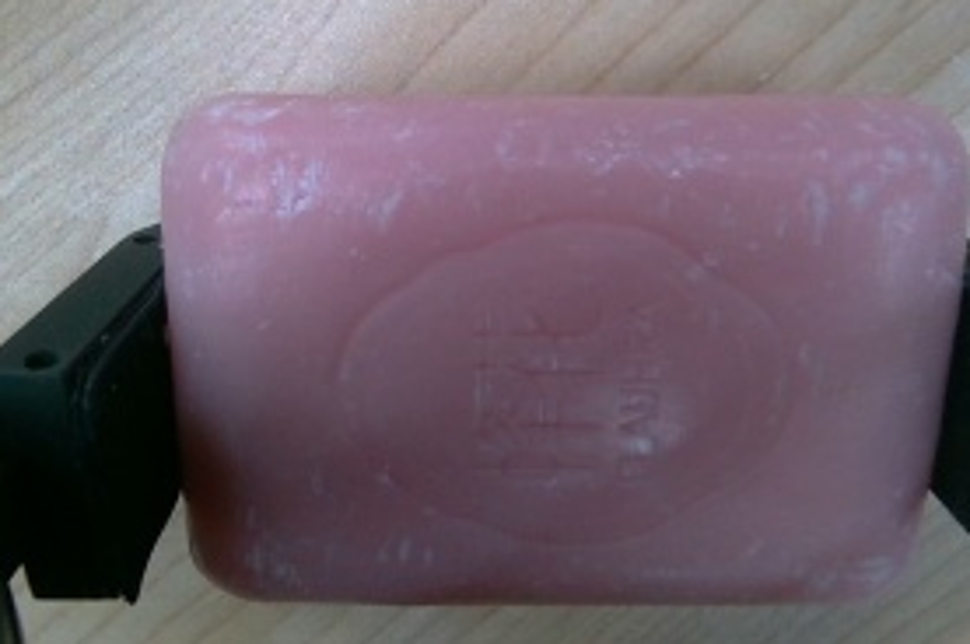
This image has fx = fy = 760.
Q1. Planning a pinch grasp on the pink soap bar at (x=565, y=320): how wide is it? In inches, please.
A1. Probably around 1.9 in.

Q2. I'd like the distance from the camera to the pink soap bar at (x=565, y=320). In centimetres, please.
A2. About 6.6 cm from the camera.

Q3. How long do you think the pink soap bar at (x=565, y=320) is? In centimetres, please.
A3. Around 7.2 cm long.

